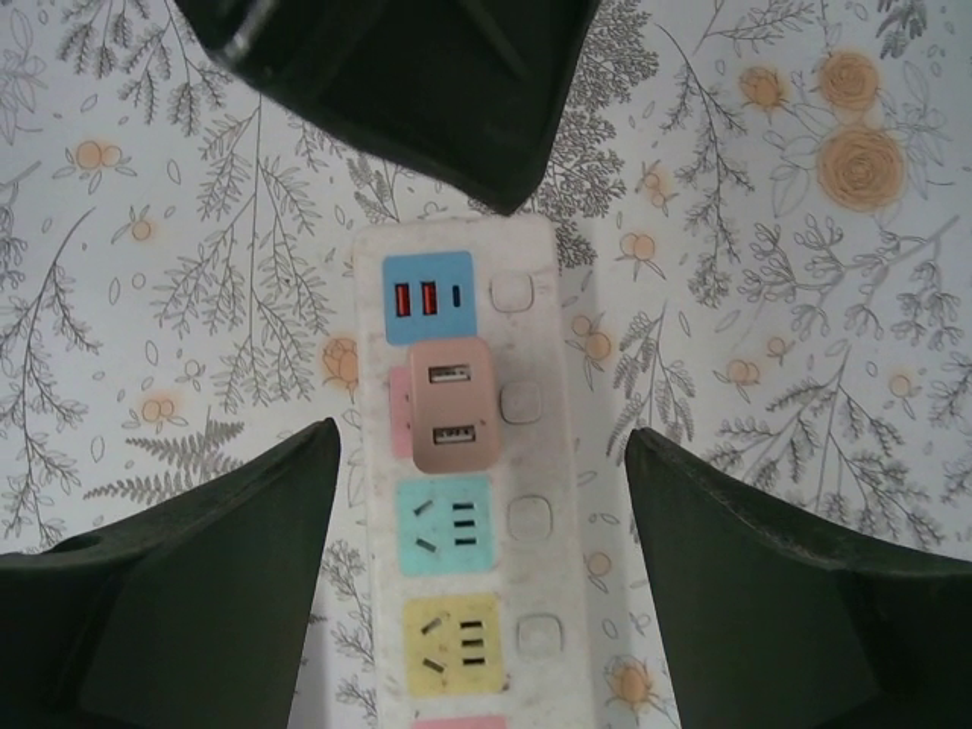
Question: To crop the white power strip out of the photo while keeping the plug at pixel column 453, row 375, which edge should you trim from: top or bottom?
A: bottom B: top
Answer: A

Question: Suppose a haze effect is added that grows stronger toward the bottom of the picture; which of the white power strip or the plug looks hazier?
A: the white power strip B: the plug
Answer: A

